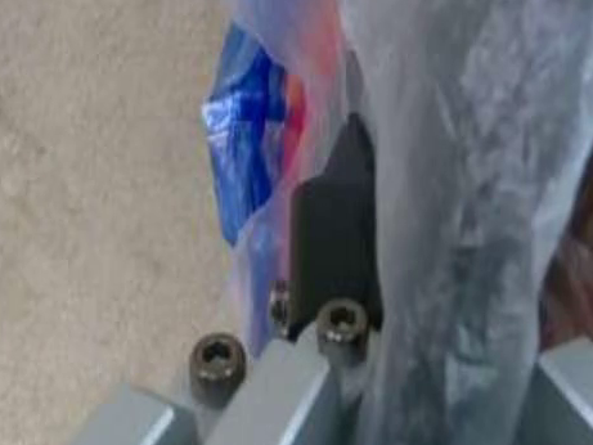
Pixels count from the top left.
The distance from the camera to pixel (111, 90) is 40 cm.
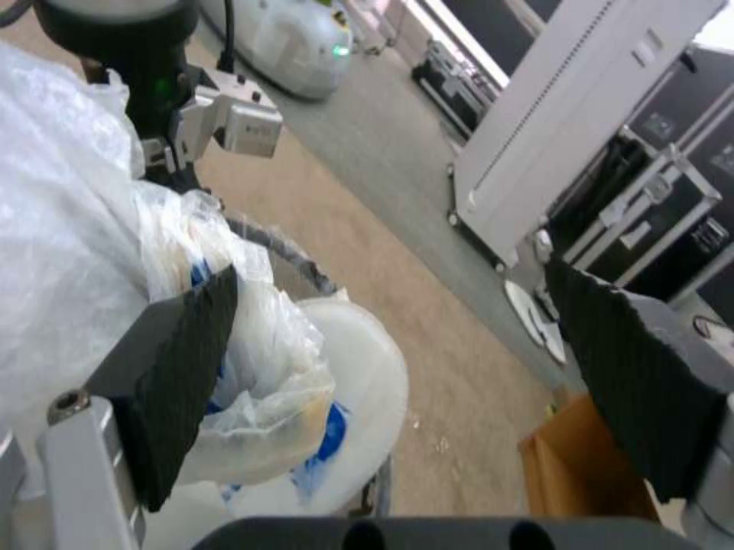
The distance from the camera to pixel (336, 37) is 134 cm.
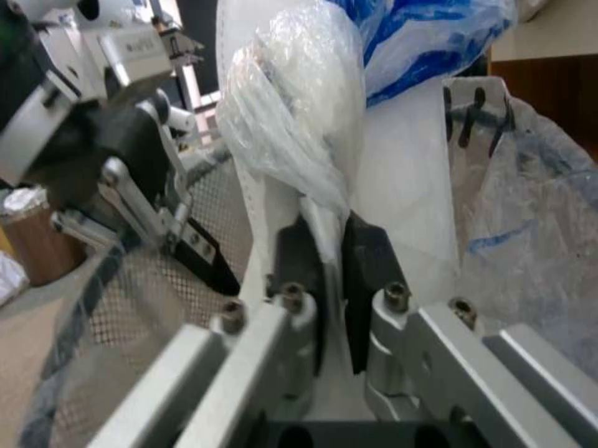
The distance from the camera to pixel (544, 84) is 85 cm.
